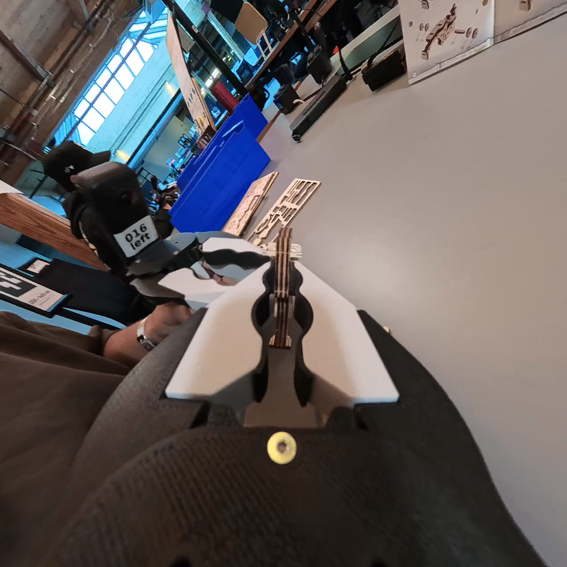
Point (27, 230): less than 3000 millimetres from camera?
[A] Yes [B] No
A
I need to know: is point (208, 347) over 60 millimetres from the camera?
[A] No [B] Yes
B
How long would a straight line from point (234, 239) to point (27, 230) be?
[A] 965 millimetres [B] 1984 millimetres
B
In this image, is point (436, 360) over 70 millimetres away from the camera?
[A] Yes [B] No
A
How far does point (120, 264) lie from the point of view of this shot?
[A] 1039 millimetres [B] 597 millimetres
A
